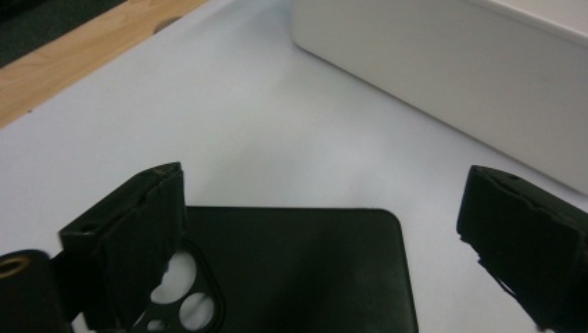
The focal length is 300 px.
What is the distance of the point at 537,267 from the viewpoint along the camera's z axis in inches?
2.72

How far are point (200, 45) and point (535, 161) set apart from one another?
0.279m

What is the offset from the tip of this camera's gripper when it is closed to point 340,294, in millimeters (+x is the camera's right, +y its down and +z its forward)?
(15, 61, 46)

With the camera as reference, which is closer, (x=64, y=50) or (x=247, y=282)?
(x=247, y=282)

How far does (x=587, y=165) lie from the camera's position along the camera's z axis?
18.3cm

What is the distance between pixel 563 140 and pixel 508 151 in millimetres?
33

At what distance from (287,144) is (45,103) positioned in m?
0.194

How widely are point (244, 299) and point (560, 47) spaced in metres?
0.203

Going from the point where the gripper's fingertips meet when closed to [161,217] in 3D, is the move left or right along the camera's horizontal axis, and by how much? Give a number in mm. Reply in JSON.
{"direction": "left", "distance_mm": 43}

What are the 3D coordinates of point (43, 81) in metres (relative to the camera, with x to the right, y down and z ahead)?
(-0.228, -0.078, 0.272)

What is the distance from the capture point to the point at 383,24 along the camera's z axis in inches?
7.75

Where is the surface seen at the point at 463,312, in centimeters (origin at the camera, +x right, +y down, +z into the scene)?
(9.4, 8.1, 16.5)

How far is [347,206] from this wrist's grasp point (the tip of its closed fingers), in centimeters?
8.8

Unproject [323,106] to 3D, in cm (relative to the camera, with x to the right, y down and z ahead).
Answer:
(2.3, -4.8, 23.8)

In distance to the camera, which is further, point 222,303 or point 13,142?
point 13,142

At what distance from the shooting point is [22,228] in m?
0.184

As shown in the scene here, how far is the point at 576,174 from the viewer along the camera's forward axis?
7.52 inches

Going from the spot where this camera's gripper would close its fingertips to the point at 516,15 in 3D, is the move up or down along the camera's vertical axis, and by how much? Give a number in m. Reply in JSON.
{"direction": "up", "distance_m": 0.082}

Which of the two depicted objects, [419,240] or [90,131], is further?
[90,131]

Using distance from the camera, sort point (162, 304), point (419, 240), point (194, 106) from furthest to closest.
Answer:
point (194, 106) → point (419, 240) → point (162, 304)

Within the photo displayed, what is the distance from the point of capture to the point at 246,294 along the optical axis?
0.520 ft

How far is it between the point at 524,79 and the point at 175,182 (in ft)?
0.626

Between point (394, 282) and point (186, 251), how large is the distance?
116mm

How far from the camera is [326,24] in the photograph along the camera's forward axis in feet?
0.743

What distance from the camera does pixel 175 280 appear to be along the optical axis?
0.529 feet

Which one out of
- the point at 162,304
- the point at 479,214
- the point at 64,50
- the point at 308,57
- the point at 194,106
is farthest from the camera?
the point at 64,50

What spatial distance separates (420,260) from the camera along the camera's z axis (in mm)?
179
